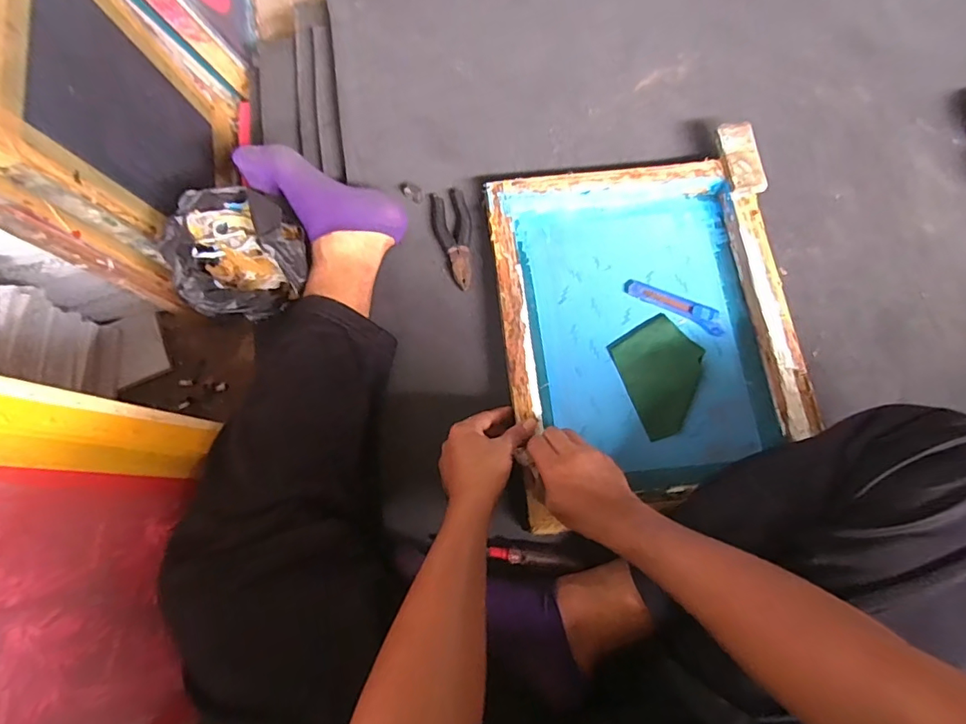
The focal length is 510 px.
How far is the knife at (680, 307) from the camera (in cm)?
68.5
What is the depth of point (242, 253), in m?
0.615
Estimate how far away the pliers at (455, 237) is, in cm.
72.1
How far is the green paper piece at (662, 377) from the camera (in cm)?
66.4
